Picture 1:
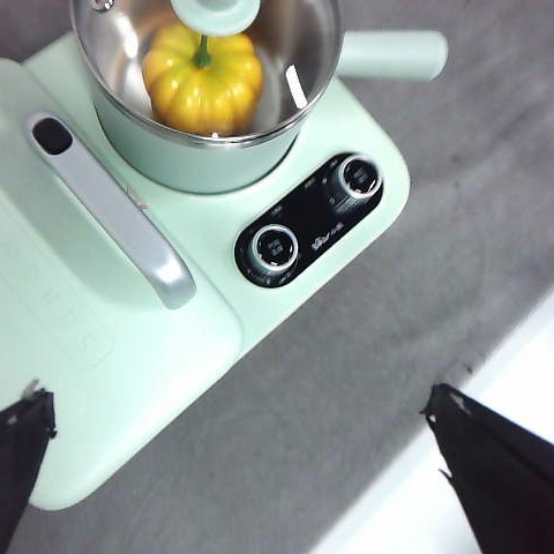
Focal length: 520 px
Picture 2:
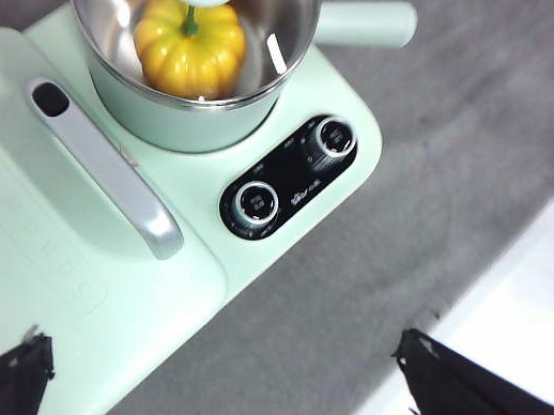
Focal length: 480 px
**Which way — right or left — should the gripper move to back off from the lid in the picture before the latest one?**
right

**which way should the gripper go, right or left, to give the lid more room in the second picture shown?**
right

